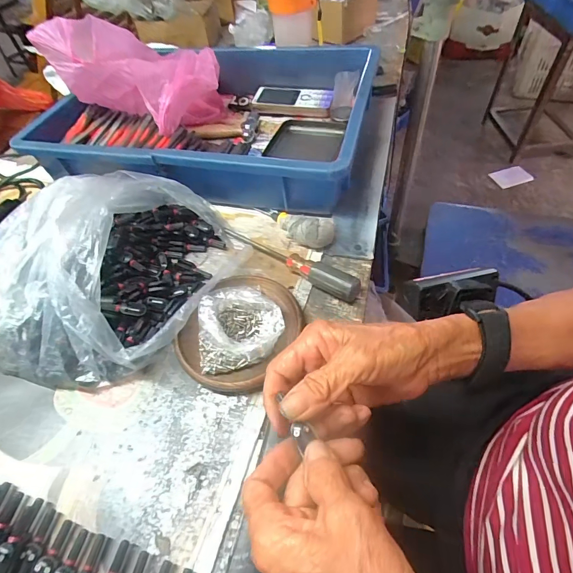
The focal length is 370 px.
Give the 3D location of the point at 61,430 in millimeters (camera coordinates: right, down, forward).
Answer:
(-188, 120, 308)

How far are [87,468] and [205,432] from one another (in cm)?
9.5

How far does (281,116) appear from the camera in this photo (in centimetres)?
56.2

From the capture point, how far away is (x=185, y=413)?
12.08 inches

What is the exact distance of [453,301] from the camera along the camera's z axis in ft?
0.898

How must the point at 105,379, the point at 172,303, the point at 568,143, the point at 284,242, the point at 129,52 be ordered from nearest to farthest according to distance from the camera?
the point at 105,379 < the point at 172,303 < the point at 284,242 < the point at 129,52 < the point at 568,143

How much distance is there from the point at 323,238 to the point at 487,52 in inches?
86.10

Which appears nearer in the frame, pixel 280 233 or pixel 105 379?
pixel 105 379

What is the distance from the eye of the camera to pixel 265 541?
0.547ft

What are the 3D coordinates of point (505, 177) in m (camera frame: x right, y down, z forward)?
(0.830, -0.413, 1.393)

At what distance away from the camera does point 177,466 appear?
283 millimetres

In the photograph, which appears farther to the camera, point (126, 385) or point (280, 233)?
point (280, 233)

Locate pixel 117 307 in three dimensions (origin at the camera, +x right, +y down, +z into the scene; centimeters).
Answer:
(-15.9, 2.0, 34.6)

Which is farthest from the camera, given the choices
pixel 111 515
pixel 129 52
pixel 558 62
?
pixel 558 62

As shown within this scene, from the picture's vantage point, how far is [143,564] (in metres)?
0.245

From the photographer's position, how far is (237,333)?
0.339 metres

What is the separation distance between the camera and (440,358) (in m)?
0.244

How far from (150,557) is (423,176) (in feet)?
4.708

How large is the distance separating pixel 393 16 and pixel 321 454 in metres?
0.897

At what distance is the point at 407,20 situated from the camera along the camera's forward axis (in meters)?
0.763

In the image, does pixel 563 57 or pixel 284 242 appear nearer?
pixel 284 242

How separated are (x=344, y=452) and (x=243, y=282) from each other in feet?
0.642

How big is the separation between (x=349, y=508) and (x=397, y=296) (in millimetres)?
945
